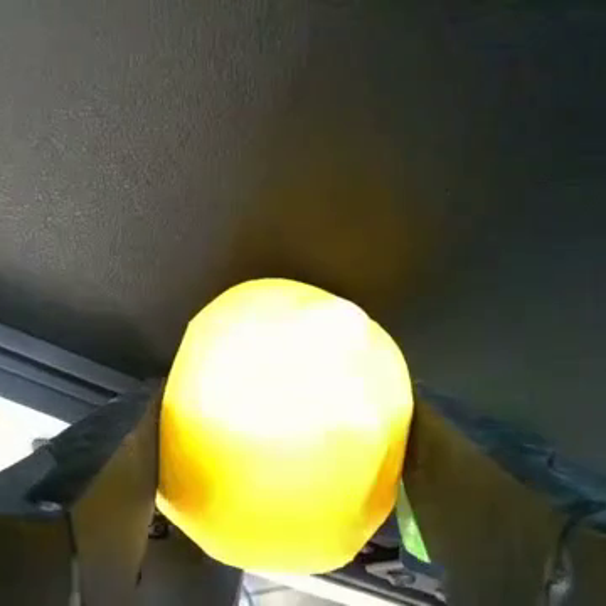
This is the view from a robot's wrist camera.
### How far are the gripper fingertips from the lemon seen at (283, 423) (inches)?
0.9 in

